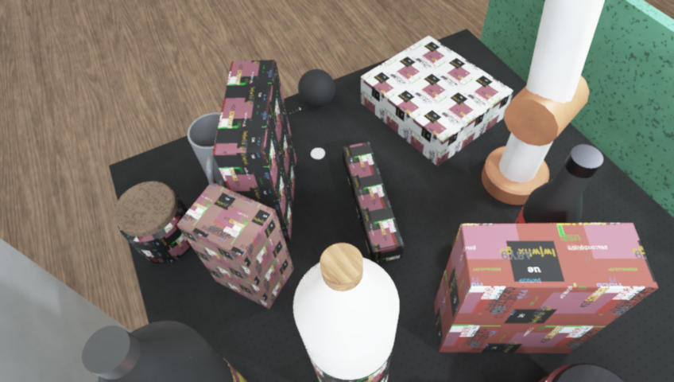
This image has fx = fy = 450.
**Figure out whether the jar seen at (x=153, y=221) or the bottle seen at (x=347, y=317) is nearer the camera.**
bottle

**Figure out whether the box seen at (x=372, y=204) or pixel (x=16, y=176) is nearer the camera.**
box seen at (x=372, y=204)

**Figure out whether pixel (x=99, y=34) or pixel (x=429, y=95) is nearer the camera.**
pixel (x=429, y=95)

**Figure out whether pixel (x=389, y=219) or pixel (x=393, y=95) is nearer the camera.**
pixel (x=389, y=219)

